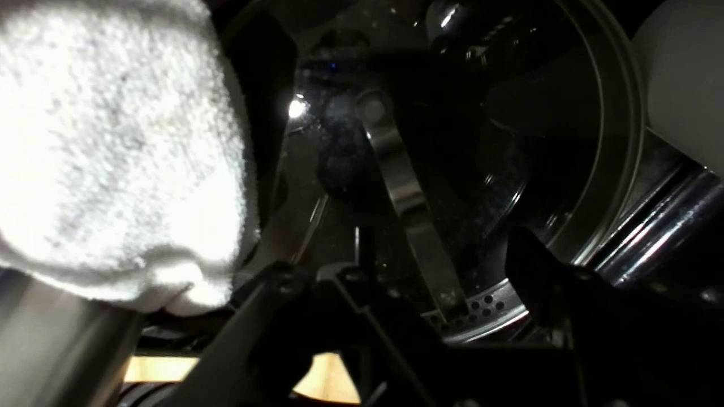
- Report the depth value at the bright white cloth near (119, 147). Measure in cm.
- 11.2 cm or so.
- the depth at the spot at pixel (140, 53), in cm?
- Approximately 9.8 cm.
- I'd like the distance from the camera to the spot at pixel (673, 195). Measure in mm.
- Somewhere near 247 mm.
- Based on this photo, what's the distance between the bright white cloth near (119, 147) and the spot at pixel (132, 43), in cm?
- Straight line: 3.0 cm.
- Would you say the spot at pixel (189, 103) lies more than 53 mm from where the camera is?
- Yes
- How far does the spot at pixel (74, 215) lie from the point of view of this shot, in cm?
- The spot at pixel (74, 215) sits about 12.1 cm away.
